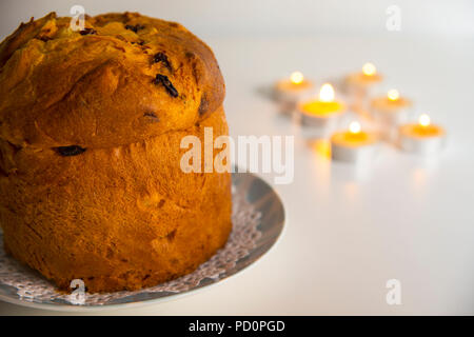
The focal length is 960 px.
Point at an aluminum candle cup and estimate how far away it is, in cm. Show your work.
Position in the image: (354, 144)
Edge pixels: (331, 145), (378, 143)
Size in the image = sqrt((378 - 331)**2 + (145 - 143)**2) = 47 px
Physical size ~ 3.9 cm
Distance = focal length * physical size / size in the image = 960 * 3.9 / 47 = 79.7 cm
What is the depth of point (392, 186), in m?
0.757
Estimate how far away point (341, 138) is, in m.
0.803
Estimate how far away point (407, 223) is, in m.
0.709
